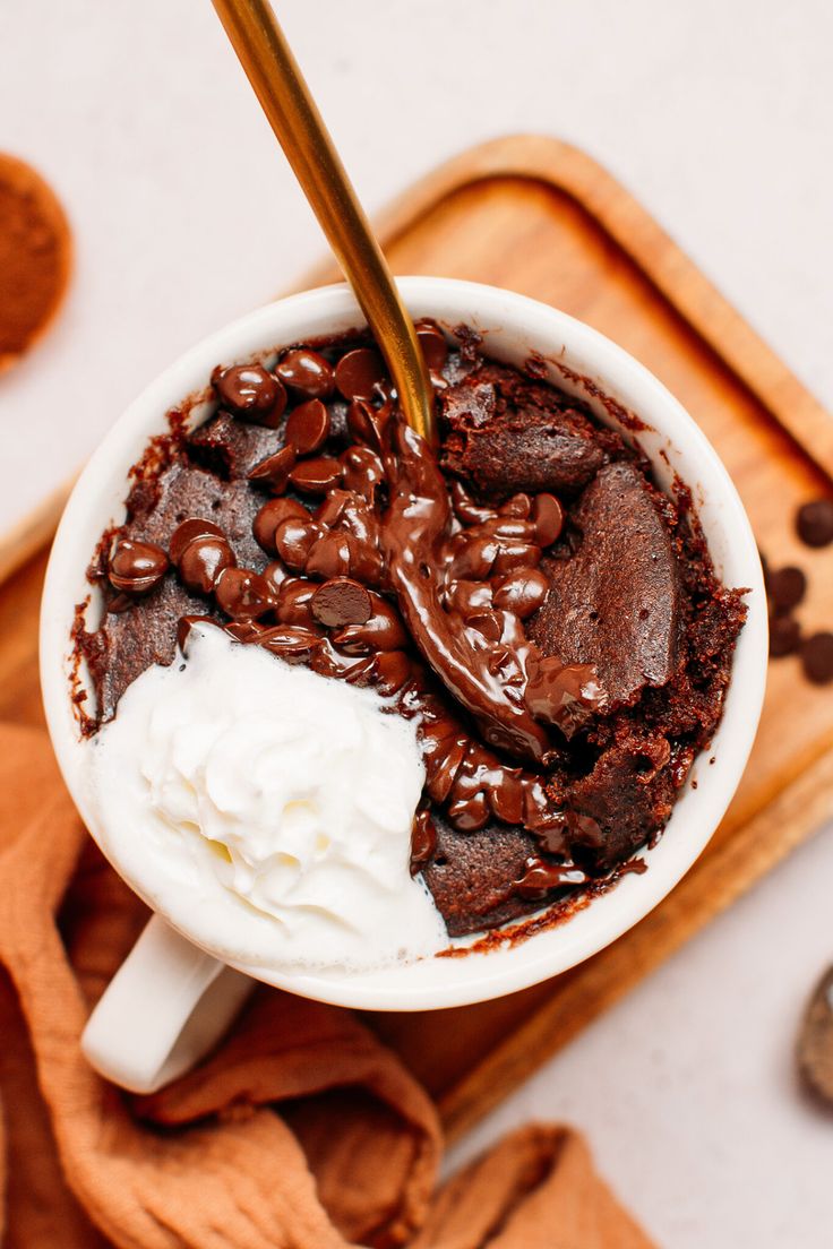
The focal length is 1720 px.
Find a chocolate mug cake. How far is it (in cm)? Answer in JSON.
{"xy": [439, 601], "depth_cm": 25.1}
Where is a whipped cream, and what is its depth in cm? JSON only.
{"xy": [265, 808], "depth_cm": 23.9}
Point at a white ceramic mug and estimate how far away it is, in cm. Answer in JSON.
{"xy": [203, 976], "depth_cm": 25.0}
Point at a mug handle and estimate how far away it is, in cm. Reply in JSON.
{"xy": [161, 1010], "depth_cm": 24.8}
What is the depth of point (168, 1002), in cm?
24.8
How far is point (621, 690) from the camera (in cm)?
24.6
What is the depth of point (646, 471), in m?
0.26
